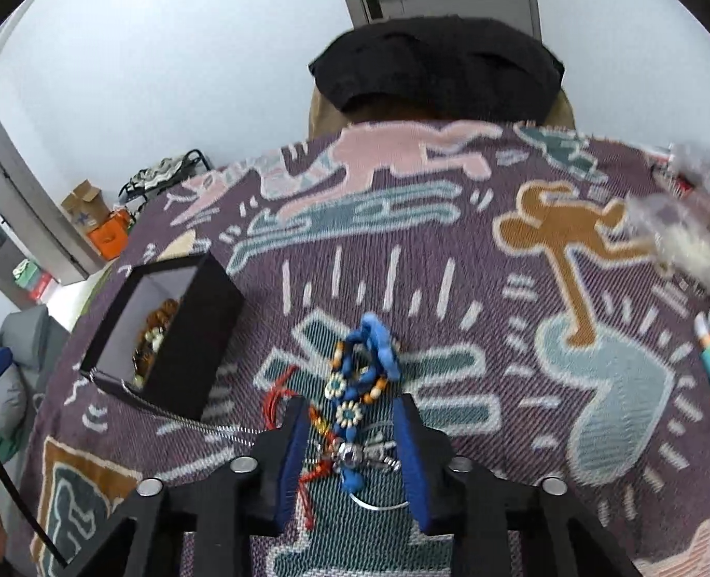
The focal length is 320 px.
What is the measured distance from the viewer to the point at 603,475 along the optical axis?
113 mm

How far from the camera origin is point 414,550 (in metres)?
0.12

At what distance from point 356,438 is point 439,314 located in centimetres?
9.7

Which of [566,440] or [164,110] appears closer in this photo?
[566,440]

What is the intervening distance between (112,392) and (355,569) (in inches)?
8.57

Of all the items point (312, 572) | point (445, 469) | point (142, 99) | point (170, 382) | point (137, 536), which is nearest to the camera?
point (137, 536)

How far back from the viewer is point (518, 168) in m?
0.30

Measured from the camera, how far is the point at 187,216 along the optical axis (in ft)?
1.35

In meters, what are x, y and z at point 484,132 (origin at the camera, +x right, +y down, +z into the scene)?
(0.159, -0.197, 0.339)

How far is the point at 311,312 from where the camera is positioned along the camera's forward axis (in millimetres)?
236

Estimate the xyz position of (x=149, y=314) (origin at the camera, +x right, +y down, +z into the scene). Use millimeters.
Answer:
(-183, 18, 242)

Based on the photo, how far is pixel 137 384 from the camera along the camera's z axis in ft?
0.64

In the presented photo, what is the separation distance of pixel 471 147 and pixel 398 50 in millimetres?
294

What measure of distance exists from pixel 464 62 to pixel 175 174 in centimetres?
165.4

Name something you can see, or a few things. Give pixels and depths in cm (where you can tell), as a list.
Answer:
- box [210, 319]: 21.6 cm
- red cord [276, 396]
- blue beaded bracelet [360, 365]
- silver chain [198, 426]

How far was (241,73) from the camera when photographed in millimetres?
1296

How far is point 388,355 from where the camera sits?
0.16 m

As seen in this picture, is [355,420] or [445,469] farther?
[355,420]
